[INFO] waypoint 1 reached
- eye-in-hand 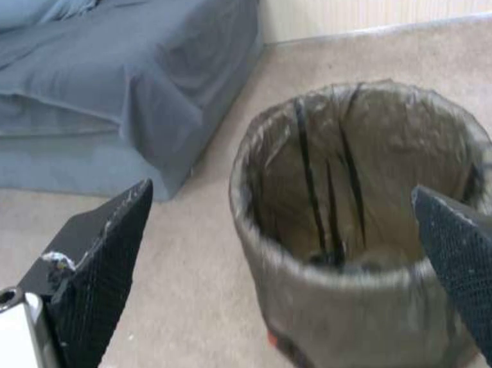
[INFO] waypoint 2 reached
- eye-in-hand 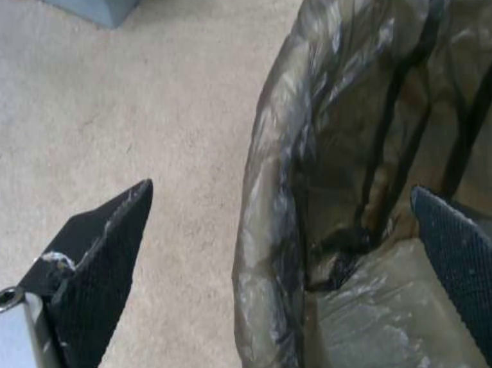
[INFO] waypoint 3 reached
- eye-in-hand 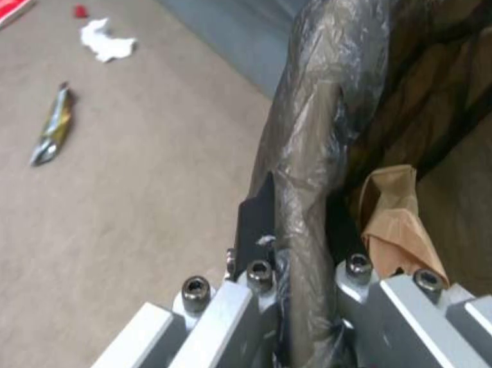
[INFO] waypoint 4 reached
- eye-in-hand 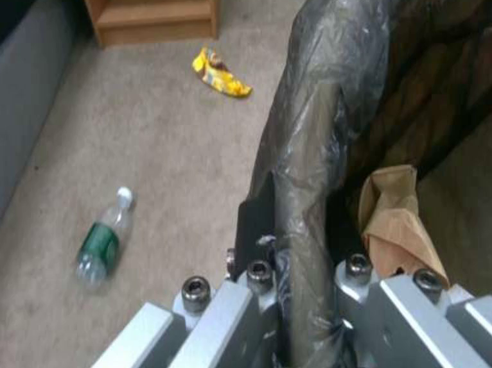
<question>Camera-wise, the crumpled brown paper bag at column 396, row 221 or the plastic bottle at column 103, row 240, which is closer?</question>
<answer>crumpled brown paper bag</answer>
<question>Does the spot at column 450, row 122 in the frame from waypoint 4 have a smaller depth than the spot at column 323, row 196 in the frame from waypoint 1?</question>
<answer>Yes.</answer>
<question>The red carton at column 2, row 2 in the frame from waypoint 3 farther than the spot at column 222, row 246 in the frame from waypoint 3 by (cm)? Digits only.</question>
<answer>48.0</answer>
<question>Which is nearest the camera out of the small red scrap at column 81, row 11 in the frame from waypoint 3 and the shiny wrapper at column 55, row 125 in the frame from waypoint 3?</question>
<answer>shiny wrapper</answer>
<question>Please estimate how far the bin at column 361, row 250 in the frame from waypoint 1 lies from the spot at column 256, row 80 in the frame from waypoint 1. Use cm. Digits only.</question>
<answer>76.2</answer>
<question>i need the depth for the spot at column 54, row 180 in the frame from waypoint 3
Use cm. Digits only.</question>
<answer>68.9</answer>
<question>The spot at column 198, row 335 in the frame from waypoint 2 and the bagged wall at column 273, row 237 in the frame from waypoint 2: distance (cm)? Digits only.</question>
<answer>26.7</answer>
